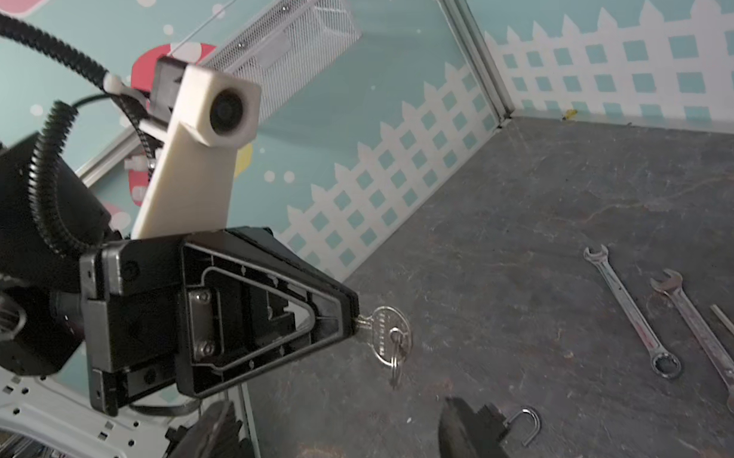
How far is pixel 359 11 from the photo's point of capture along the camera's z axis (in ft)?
2.34

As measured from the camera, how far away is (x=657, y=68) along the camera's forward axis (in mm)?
574

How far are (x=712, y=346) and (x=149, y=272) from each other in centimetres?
44.9

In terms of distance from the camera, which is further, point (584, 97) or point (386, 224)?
point (386, 224)

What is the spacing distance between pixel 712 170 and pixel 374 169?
1.662 feet

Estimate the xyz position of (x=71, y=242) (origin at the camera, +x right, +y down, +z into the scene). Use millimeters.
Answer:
(-151, 6, 195)

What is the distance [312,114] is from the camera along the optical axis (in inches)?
28.81

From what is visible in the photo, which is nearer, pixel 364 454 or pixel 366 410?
pixel 364 454

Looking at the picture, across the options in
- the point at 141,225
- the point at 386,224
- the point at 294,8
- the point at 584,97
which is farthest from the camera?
the point at 386,224

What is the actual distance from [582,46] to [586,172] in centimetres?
19.6

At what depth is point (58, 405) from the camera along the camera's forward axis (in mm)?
408

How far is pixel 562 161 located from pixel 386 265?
1.071 feet

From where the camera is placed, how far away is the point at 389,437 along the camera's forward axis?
0.49 m

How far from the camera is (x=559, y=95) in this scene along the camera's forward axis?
0.75 metres

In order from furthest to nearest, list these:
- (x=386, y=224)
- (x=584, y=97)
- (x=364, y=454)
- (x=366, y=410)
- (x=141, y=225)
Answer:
(x=386, y=224) → (x=584, y=97) → (x=366, y=410) → (x=364, y=454) → (x=141, y=225)

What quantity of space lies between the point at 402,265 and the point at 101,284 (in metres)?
0.57

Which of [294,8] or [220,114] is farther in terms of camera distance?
[294,8]

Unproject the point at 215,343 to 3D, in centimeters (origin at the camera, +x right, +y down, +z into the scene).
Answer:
(-6.7, 4.6, 17.4)

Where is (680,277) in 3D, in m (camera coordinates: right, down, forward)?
(0.310, 0.044, 0.428)

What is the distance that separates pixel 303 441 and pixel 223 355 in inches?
17.59

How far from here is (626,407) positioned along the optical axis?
0.39 m

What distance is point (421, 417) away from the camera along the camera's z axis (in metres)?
0.49

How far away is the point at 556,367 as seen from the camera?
17.39 inches
